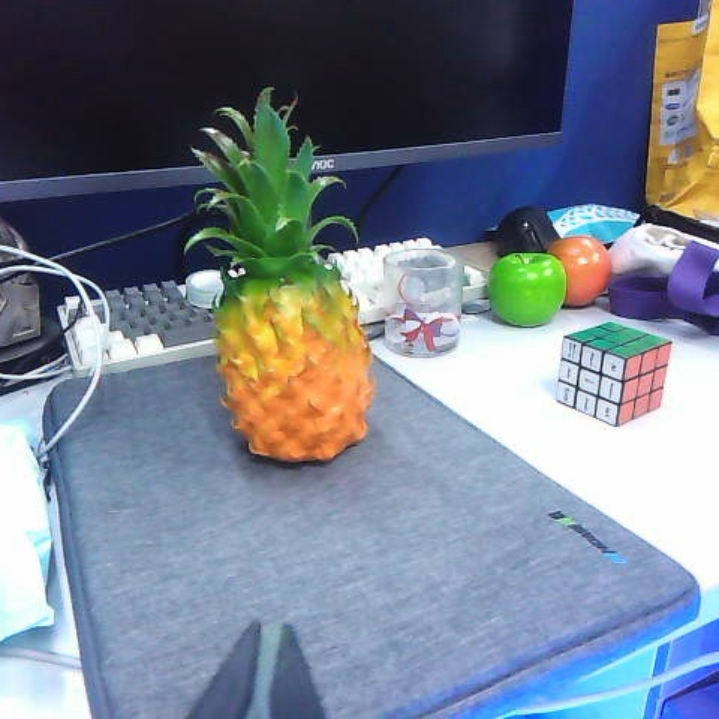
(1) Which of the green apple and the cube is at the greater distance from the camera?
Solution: green apple
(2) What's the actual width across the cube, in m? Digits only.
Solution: 0.079
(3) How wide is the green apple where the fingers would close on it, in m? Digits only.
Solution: 0.077
